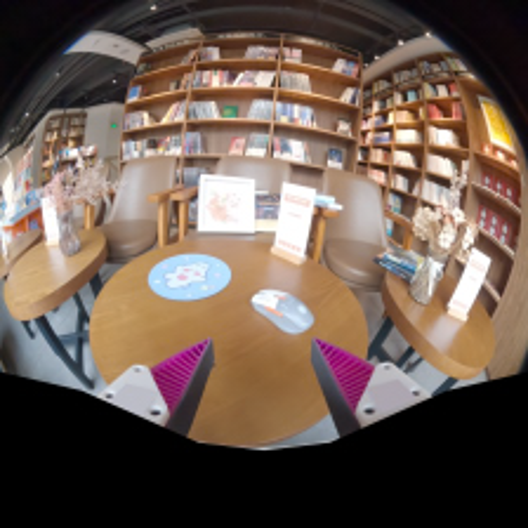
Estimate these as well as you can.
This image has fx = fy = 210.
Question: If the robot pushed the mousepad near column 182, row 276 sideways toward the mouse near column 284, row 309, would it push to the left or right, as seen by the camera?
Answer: Right.

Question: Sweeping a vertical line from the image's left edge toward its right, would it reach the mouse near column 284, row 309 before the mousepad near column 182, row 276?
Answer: No.

